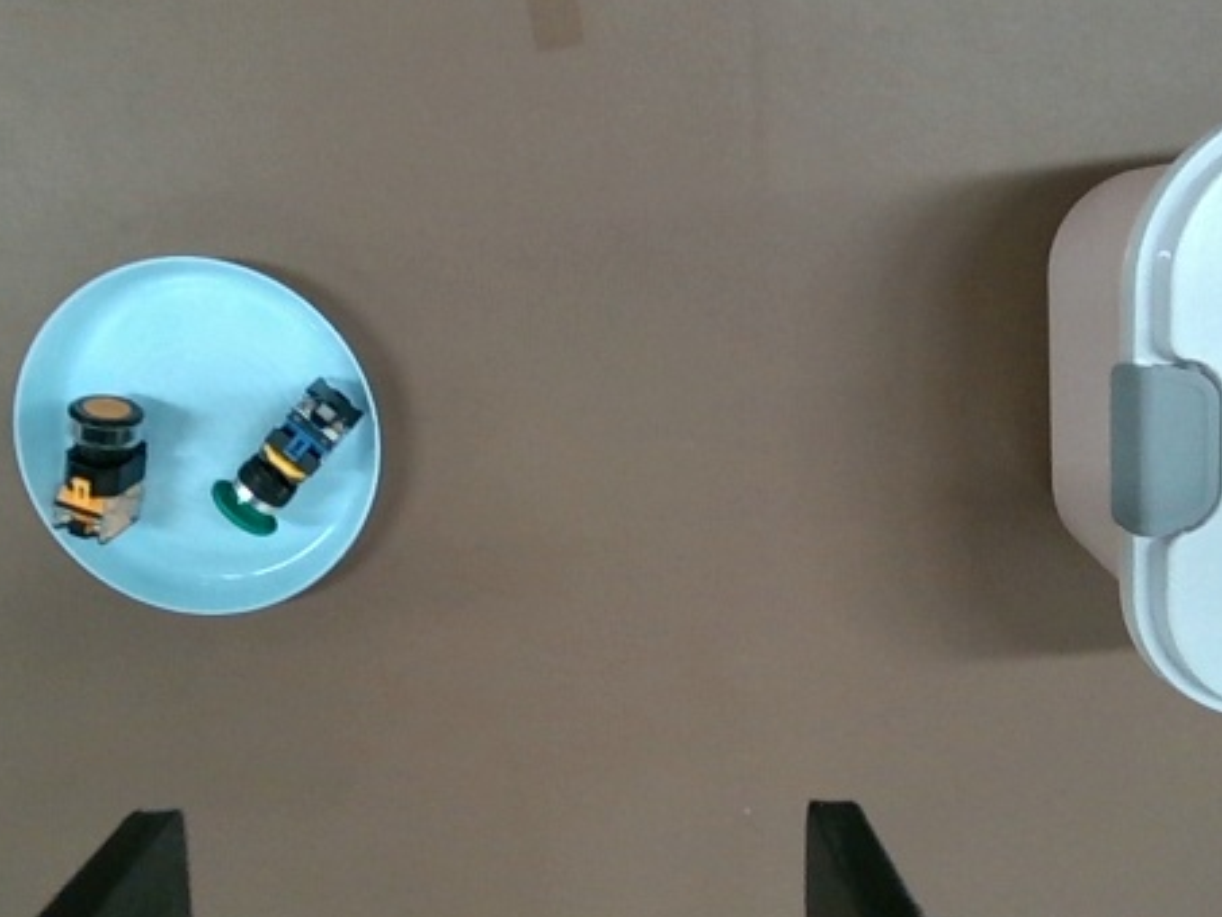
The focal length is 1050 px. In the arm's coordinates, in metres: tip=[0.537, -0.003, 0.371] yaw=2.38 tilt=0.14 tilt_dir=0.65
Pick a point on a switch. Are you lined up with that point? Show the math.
Switch: at (103, 459)
Going straight down, the gripper lands at: (566, 382)
Offset right in the picture ≈ -0.226 m
Offset up in the picture ≈ -0.029 m
Picture right, in the arm's axes = (cos(yaw), sin(yaw)) = (cos(2.38), sin(2.38)) = (-0.724, 0.690)
Picture up, in the arm's axes = (-sin(yaw), cos(yaw)) = (-0.690, -0.724)
Move = offset right × picture right + offset up × picture up = -0.226 × (-0.724, 0.690) + (-0.029) × (-0.690, -0.724) = (0.184, -0.135) m
Goal = tip + move = (0.537, -0.003) + (0.184, -0.135) = (0.721, -0.138) m
Distance to move = √(0.184² + (-0.135)²) = 0.228 m
Lined up (within 0.02 m)? 0.228 ≥ 0.02, so no
